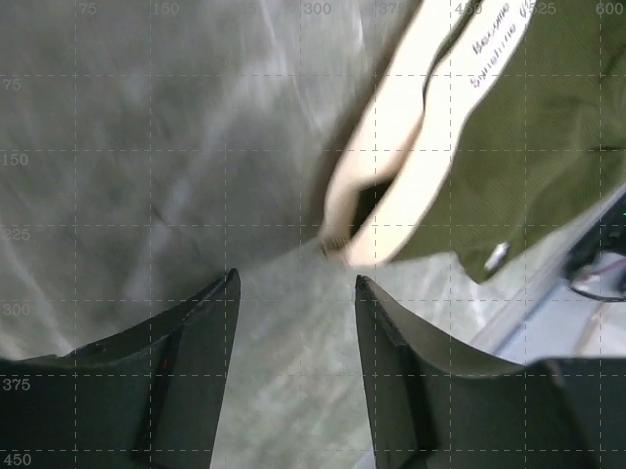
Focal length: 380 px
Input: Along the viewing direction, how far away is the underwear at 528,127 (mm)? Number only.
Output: 213
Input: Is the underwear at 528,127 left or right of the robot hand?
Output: right
